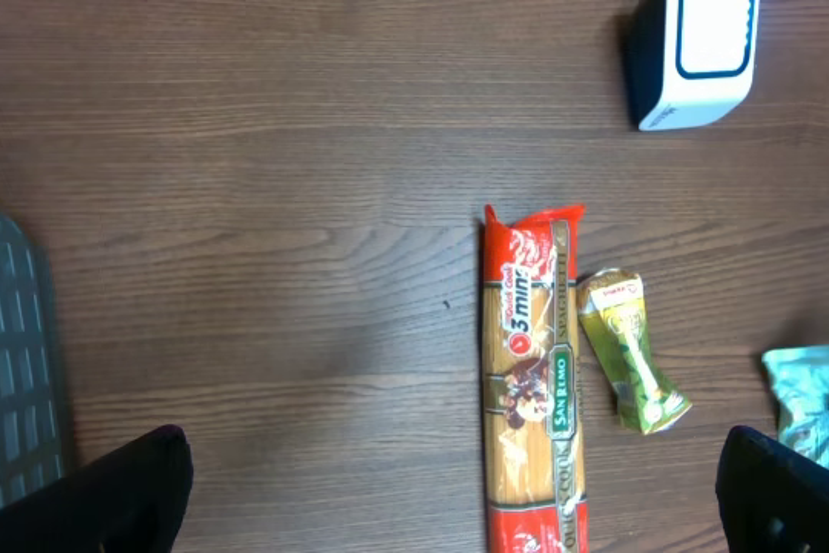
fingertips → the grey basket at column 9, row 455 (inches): 12.5
